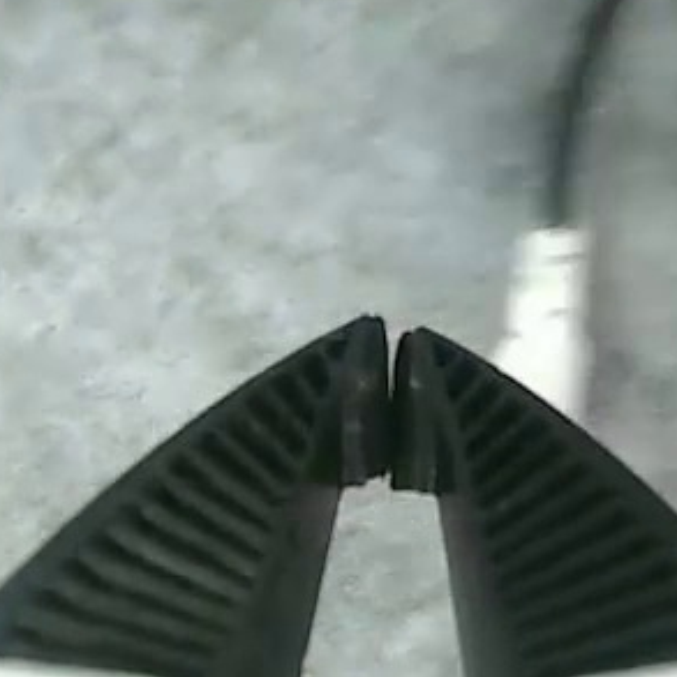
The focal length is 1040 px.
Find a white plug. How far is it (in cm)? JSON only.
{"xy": [544, 350], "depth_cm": 15.4}
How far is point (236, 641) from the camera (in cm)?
8.1
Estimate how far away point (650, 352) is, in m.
0.15
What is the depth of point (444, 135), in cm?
13.9
